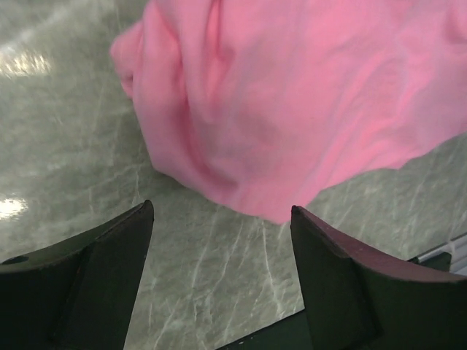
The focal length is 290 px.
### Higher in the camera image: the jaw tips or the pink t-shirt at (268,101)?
the pink t-shirt at (268,101)

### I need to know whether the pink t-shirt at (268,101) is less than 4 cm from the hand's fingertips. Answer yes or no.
no

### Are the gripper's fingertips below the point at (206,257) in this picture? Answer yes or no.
no

